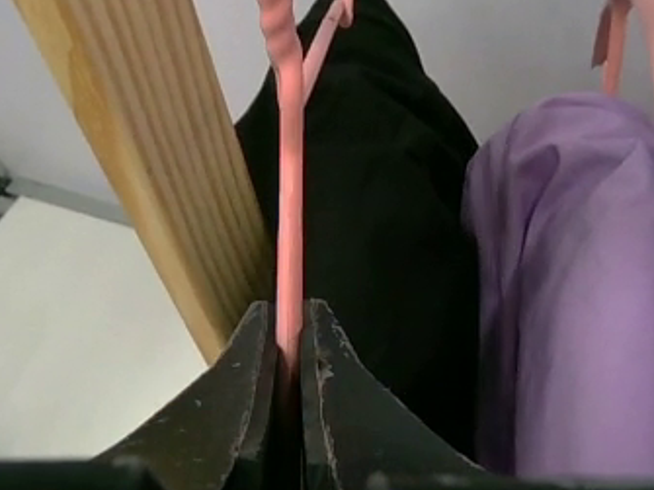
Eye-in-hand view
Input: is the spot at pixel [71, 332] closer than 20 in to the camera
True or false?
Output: false
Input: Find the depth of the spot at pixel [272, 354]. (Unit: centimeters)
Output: 11.4 cm from the camera.
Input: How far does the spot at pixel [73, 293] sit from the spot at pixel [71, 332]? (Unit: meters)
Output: Looks like 0.046 m.
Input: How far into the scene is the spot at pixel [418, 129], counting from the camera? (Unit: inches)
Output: 11.9 in.
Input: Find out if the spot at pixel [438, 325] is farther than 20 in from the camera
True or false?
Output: false
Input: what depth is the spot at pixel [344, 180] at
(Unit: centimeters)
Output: About 28.1 cm.
